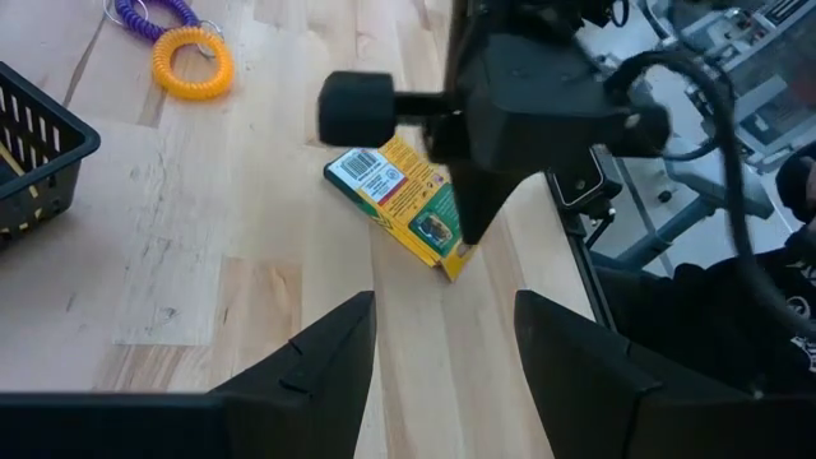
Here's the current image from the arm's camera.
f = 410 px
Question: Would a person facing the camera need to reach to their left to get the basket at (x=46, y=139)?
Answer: no

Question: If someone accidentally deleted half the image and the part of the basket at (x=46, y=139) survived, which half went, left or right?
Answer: right

